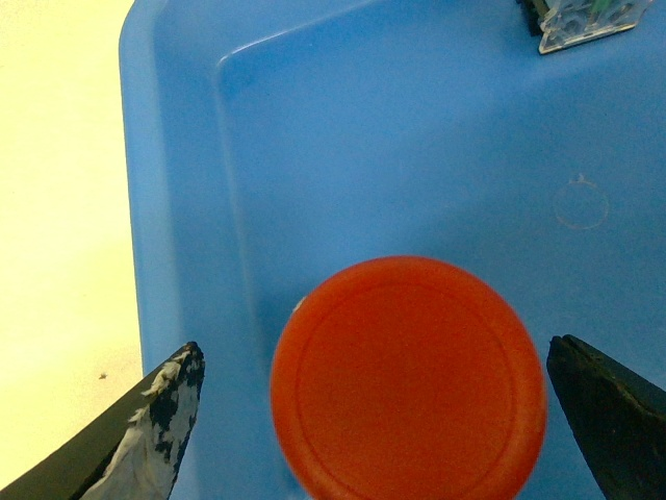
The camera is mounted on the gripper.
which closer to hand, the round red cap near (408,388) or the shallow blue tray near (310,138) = round red cap
